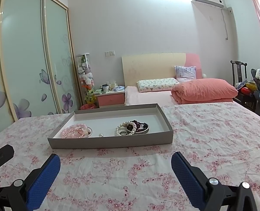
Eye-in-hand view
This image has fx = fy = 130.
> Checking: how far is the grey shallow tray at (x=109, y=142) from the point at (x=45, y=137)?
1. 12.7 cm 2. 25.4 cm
2
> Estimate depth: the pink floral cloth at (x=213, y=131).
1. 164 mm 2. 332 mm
2
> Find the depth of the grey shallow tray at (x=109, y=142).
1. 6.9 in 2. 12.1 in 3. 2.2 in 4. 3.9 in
2
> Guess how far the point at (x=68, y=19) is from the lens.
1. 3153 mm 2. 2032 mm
2
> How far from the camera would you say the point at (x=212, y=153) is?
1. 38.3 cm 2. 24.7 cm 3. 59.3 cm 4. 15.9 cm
2
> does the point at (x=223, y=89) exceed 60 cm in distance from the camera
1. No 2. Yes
2
